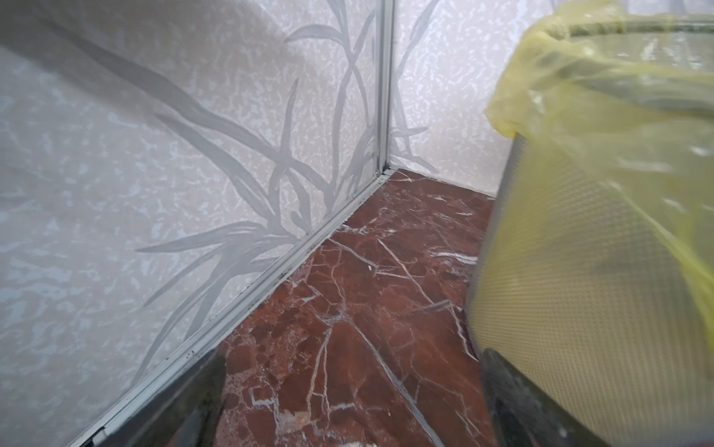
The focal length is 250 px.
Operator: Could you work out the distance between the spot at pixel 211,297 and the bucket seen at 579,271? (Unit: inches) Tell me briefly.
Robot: Close to 17.2 inches.
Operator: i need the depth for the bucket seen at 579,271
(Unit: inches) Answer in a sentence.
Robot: Its depth is about 6.2 inches.
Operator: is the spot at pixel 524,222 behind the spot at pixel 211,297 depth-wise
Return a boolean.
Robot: False
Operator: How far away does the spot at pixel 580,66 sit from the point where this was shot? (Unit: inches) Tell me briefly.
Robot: Maybe 4.5 inches.
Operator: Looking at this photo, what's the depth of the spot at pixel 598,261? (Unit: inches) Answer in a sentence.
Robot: I'd estimate 5.7 inches.
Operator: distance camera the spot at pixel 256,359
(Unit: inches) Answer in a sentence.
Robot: I'd say 11.9 inches.
